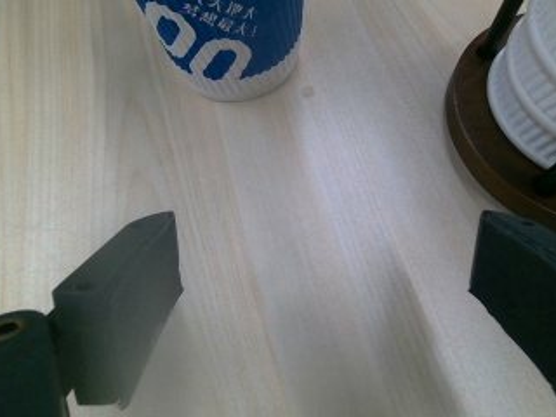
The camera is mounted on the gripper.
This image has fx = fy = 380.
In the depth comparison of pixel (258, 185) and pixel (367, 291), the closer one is pixel (367, 291).
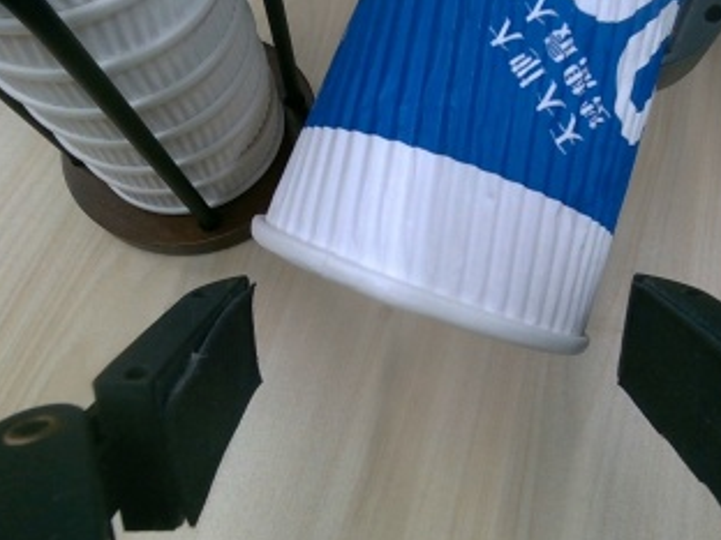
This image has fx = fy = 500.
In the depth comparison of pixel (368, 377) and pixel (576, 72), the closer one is pixel (576, 72).
